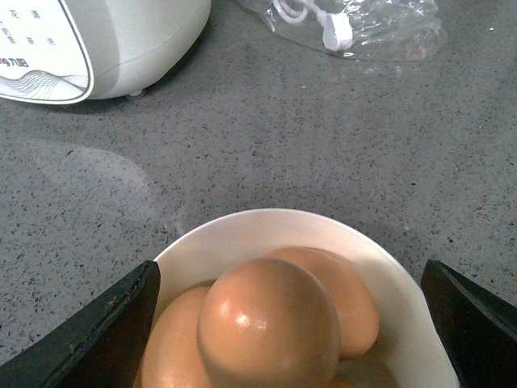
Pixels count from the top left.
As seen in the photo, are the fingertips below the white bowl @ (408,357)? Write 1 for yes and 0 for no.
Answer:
0
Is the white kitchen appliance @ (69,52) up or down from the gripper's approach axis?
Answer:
up
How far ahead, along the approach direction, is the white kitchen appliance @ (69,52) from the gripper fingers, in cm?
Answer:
15.7
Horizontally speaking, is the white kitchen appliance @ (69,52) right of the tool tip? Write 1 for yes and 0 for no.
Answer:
0
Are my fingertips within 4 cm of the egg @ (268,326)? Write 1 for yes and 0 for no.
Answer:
1
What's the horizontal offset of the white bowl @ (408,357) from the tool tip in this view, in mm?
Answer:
45 to the right
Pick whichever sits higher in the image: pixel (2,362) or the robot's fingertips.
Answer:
the robot's fingertips
